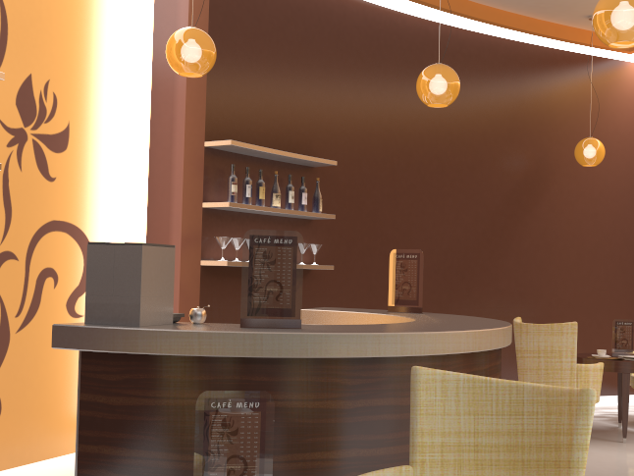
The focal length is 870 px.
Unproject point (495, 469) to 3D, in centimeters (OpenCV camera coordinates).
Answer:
(61, 79, 294)

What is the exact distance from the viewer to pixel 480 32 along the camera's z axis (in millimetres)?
8706

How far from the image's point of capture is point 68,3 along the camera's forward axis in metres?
6.23

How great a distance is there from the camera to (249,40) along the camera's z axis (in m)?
6.82

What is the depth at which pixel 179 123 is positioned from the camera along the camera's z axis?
7.46 metres

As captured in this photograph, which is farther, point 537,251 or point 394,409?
point 537,251

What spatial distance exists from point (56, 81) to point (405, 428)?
3788 millimetres

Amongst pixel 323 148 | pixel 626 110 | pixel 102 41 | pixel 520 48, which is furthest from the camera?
pixel 626 110

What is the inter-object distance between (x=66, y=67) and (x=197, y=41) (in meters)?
1.52

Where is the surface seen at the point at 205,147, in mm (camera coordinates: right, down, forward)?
(-812, -659, 6419)

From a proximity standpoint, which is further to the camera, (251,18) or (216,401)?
(251,18)

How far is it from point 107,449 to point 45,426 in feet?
9.13

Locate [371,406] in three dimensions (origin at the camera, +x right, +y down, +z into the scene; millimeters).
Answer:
(226, 700, 3587)

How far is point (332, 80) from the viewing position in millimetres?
7562

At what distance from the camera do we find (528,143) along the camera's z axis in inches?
354

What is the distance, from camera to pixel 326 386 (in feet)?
11.5

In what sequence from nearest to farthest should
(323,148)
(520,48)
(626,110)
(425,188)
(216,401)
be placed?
1. (216,401)
2. (323,148)
3. (425,188)
4. (520,48)
5. (626,110)

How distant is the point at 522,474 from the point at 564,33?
278 inches

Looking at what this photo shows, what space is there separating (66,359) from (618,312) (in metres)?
6.03

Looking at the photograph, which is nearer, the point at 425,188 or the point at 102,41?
the point at 102,41

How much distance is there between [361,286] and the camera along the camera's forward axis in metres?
7.78

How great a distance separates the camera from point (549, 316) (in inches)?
356

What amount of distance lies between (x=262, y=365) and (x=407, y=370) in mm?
648
